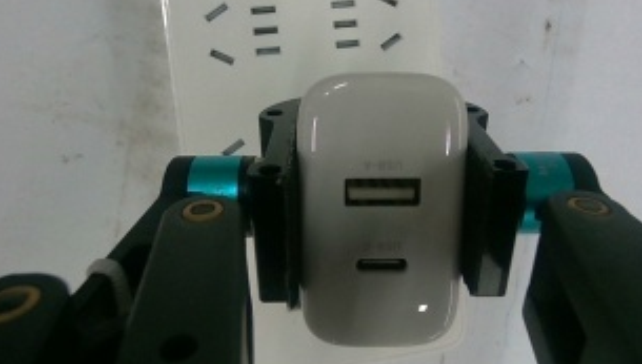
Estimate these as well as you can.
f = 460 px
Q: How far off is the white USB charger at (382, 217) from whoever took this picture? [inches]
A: ~3.7 inches
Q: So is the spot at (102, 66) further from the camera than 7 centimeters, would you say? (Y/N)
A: Y
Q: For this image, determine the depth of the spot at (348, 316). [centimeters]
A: ~10.1 centimeters
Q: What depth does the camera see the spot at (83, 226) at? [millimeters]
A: ~168 millimeters
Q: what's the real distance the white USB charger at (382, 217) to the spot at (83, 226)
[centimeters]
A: ~12.3 centimeters
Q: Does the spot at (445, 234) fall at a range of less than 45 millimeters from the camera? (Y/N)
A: N
